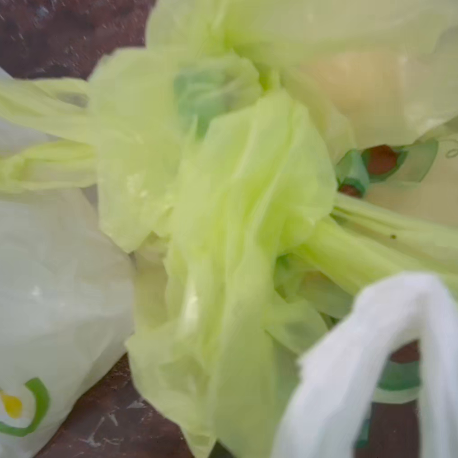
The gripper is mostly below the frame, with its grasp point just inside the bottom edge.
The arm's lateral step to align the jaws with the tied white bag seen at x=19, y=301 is 0.10 meters left.
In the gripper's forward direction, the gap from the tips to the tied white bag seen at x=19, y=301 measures 0.04 meters.
